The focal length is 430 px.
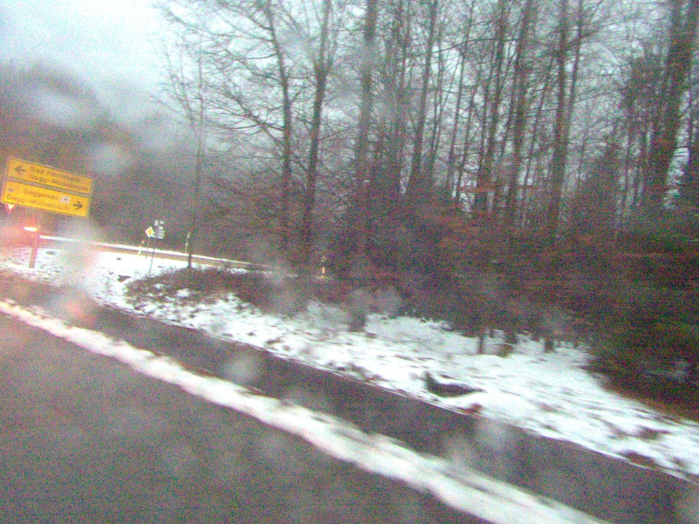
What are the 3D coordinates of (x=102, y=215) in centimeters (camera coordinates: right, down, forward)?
(-827, -148, 1510)

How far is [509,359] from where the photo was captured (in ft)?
27.9

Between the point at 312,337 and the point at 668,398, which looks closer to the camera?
the point at 668,398

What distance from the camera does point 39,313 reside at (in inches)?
289

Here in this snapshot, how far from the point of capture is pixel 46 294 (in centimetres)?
1061

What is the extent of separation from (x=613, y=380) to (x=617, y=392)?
484mm

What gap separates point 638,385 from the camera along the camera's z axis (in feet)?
21.7

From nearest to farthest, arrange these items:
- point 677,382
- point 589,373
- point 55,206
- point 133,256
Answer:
point 677,382
point 589,373
point 55,206
point 133,256

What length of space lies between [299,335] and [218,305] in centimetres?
349

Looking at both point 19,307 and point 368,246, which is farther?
point 368,246

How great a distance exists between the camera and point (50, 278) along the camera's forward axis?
12.8 meters

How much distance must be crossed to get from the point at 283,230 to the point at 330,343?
6.10 metres

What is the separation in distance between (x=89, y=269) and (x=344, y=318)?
1265 centimetres

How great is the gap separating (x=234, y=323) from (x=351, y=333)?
275cm

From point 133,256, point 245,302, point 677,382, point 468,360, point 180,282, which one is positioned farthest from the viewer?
point 133,256

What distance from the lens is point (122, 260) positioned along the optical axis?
28.7 meters

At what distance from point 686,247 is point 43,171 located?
55.1 feet

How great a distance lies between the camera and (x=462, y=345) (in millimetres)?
11878

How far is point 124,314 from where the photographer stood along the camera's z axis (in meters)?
8.87

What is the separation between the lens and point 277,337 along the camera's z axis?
934 centimetres

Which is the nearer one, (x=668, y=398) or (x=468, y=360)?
(x=668, y=398)

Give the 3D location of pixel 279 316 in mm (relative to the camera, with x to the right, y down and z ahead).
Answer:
(-1879, 1433, 11786)

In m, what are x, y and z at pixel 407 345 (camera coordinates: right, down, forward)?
(1.30, 1.77, 9.42)
